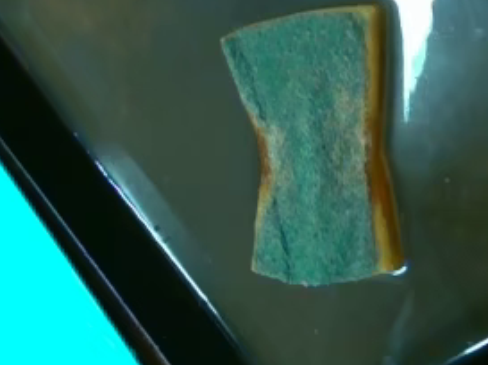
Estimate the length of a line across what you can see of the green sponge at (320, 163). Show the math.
Actual size ≈ 9.3 cm
Endpoints: (300, 12), (337, 284)
Apparent size = √((337 - 300)² + (284 - 12)²) = 275 px
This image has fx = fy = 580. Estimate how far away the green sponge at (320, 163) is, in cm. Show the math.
Depth = focal length × actual size / apparent size = 580 × 9.3 / 275 = 19.6 cm
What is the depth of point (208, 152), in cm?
24.0
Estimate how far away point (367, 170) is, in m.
0.20
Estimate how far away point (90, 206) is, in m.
0.24
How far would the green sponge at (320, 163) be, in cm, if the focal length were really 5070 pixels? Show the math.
Depth = focal length × actual size / apparent size = 5070 × 9.3 / 275 = 171.5 cm
